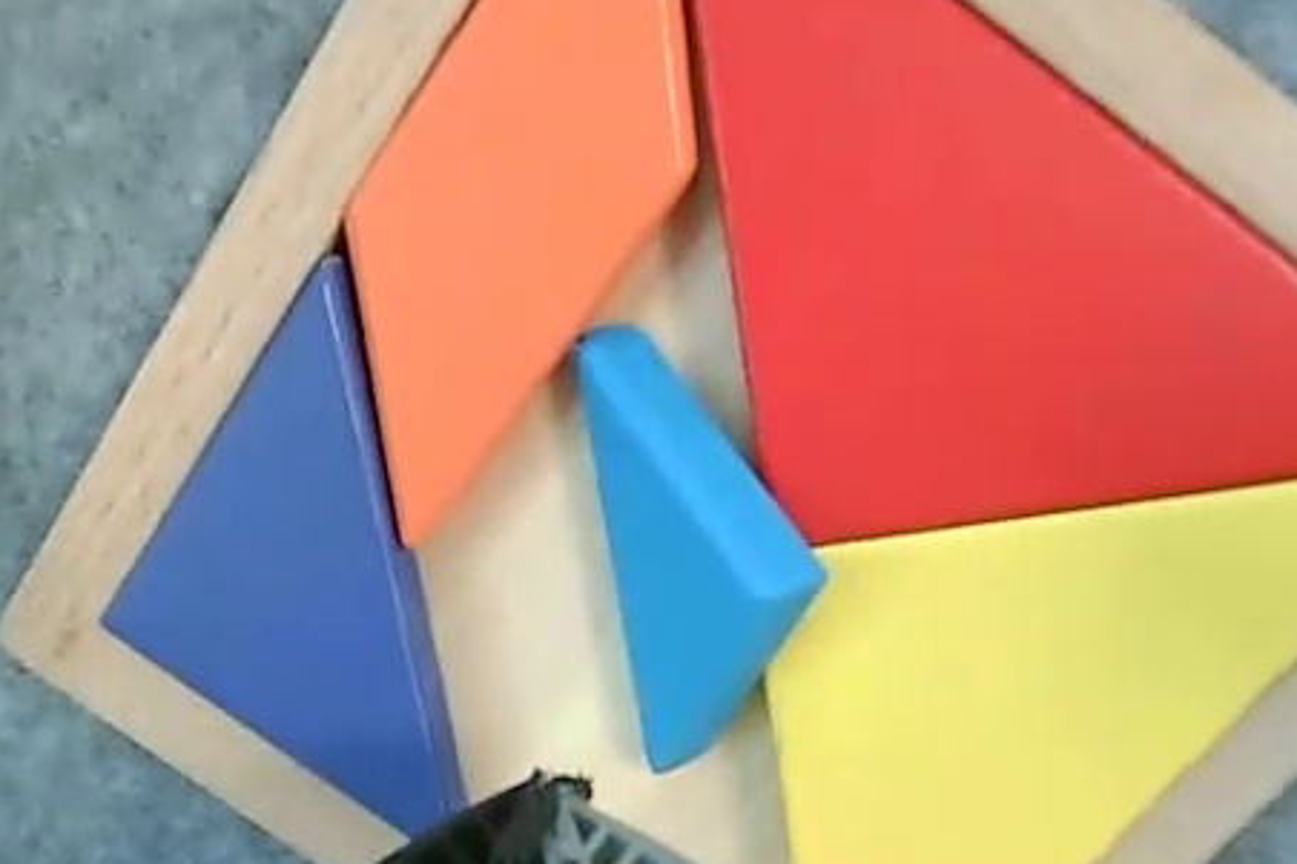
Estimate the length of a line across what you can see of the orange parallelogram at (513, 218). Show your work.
Physical span ≈ 2.5 cm
Endpoints: (387, 138), (615, 283)
Span in pixels = √((615 - 387)² + (283 - 138)²) = 270 px
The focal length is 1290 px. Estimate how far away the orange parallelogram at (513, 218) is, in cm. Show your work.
Distance from the camera = focal length · physical span / span in pixels = 1290 · 2.5 / 270 = 11.9 cm
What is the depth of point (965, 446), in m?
0.126
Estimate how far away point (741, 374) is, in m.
0.133
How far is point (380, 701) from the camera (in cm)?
14.2
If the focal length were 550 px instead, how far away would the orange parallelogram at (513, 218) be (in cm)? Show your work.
Distance from the camera = focal length · physical span / span in pixels = 550 · 2.5 / 270 = 5.1 cm
